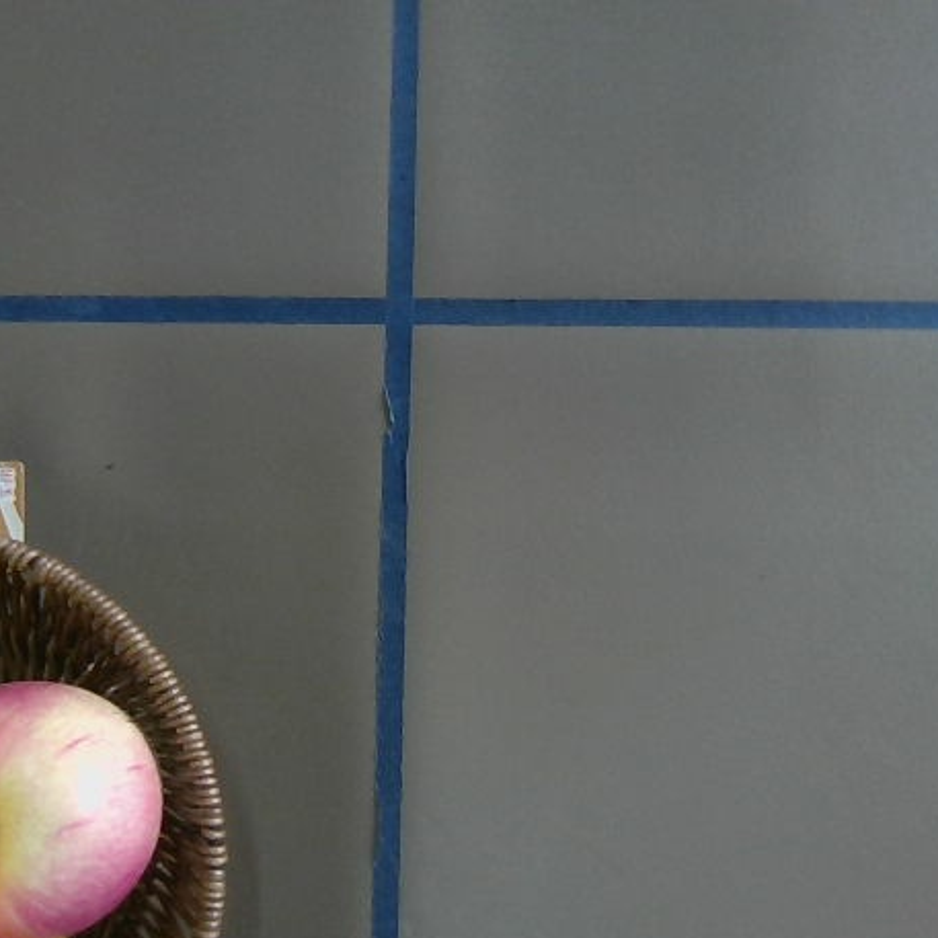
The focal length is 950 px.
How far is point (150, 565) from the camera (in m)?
0.361
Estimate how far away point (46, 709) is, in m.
0.295
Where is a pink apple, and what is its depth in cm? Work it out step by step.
Location: (54, 805)
Edges: (52, 681), (59, 935)
Apparent size = √((59 - 52)² + (935 - 681)²) = 254 px
Physical size ≈ 7.6 cm
Depth = focal length · physical size / apparent size = 950 · 7.6 / 254 = 28.4 cm
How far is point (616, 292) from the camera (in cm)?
35.2
